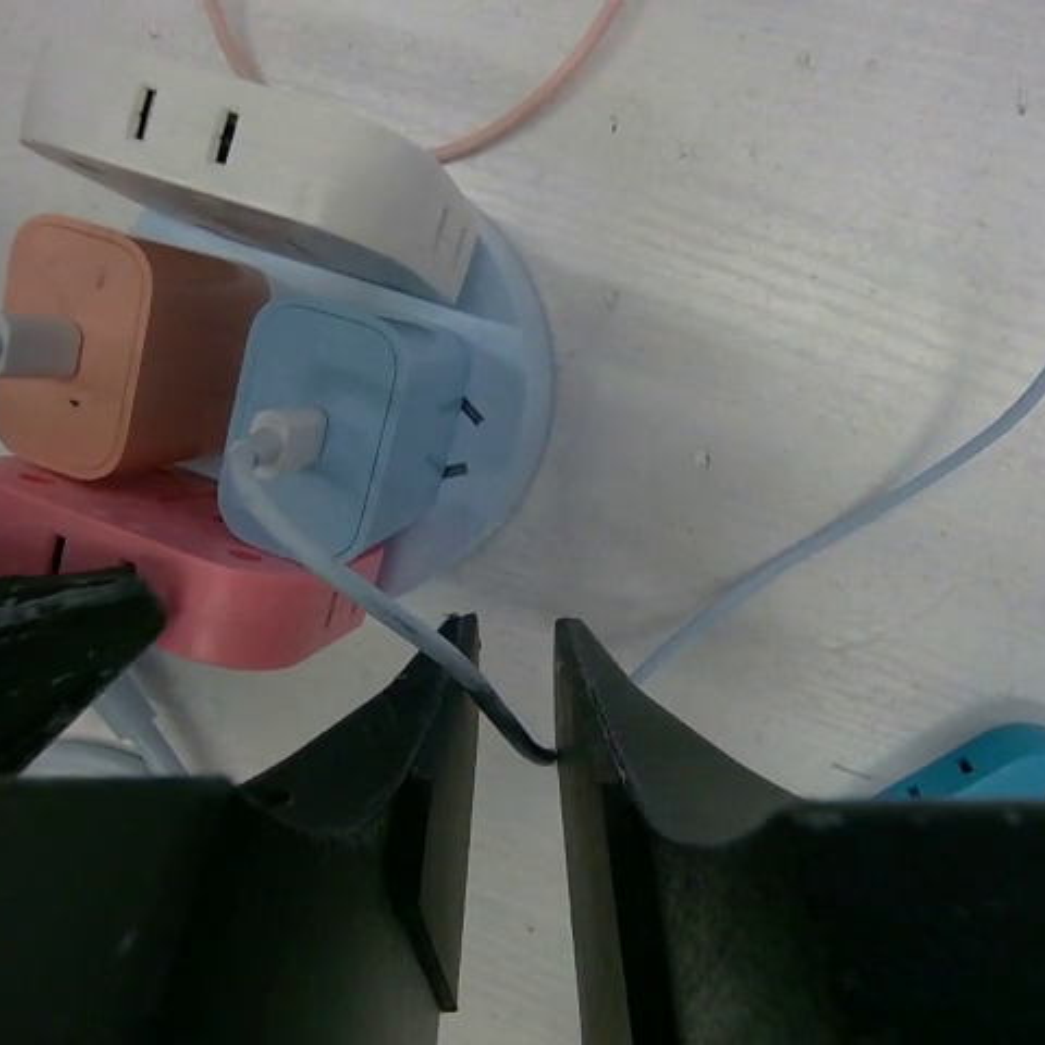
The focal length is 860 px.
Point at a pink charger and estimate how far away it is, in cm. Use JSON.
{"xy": [247, 608], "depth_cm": 13.5}
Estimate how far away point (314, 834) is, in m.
0.043
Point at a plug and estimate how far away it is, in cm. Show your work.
Location: (164, 314)
Edges: (84, 478), (148, 242)
Span in the image = sqrt((148 - 84)^2 + (478 - 242)^2) = 245 px
Physical span: about 4.1 cm
Depth = focal length * physical span / span in the image = 860 * 4.1 / 245 = 14.4 cm
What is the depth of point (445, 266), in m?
0.150
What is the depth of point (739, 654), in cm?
20.2
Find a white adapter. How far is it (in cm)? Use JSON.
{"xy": [271, 168], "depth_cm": 11.7}
